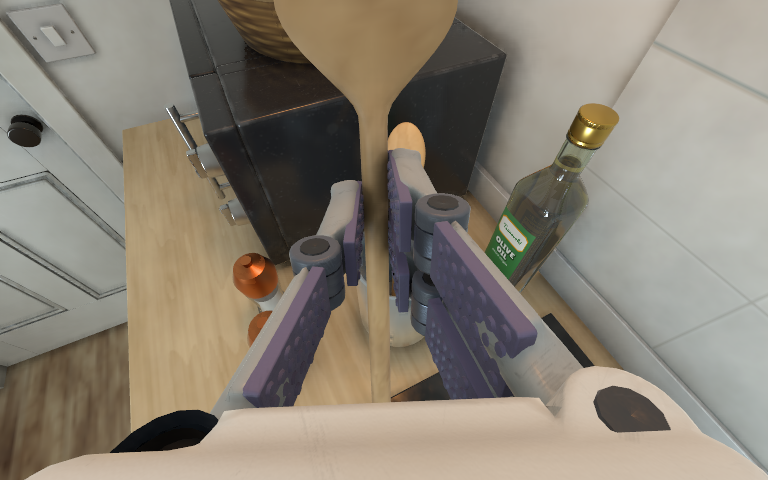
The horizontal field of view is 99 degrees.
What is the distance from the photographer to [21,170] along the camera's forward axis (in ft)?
2.704

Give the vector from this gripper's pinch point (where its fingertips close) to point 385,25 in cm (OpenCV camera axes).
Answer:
(0.4, -6.0, -2.5)

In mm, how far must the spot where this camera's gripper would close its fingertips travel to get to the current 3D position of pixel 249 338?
262

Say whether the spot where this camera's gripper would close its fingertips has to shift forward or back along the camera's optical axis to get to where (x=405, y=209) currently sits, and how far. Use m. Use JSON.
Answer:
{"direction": "back", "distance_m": 0.036}

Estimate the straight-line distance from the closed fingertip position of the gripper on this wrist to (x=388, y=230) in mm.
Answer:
16

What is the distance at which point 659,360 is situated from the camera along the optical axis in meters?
0.381

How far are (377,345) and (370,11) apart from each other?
15.2 centimetres

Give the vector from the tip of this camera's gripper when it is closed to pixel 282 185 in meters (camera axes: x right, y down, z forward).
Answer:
(-0.119, -0.057, 0.263)

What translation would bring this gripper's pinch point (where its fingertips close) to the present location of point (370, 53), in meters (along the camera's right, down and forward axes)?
(-0.001, -0.053, -0.022)

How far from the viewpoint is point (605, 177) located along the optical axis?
0.364 metres

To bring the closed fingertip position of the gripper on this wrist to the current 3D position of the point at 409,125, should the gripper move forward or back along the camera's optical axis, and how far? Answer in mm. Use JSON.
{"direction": "forward", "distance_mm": 206}

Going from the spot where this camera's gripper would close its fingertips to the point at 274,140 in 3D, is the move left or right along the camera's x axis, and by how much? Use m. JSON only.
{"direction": "left", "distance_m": 0.112}

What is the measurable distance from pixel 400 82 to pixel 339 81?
2.1 centimetres

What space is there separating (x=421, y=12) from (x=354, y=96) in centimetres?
3.3

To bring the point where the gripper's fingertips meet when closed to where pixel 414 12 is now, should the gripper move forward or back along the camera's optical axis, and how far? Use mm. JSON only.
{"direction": "back", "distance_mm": 25}

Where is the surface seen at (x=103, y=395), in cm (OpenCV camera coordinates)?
(-106.3, 58.9, 124.3)

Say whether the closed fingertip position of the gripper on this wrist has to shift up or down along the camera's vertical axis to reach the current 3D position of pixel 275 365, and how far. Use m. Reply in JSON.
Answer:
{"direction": "down", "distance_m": 0.033}

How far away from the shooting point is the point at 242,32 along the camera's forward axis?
37.3 cm

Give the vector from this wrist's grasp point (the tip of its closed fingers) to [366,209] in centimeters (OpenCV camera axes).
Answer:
(-0.4, -0.4, 0.7)

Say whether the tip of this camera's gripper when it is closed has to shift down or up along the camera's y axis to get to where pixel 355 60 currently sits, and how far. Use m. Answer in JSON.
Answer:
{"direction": "up", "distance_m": 0.051}
